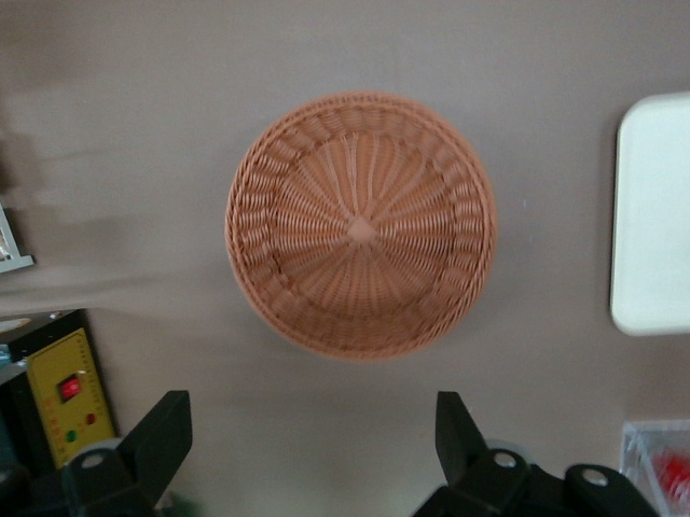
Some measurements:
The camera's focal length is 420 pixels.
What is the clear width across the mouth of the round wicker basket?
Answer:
0.274 m
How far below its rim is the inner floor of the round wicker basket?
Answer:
0.047 m
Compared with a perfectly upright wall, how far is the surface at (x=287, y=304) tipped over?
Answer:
31 deg
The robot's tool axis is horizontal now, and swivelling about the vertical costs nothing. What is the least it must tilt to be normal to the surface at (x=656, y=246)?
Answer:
89 deg
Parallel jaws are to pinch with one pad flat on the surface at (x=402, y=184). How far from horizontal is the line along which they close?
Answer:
87 deg
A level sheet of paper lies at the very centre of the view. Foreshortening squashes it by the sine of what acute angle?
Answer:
77 deg
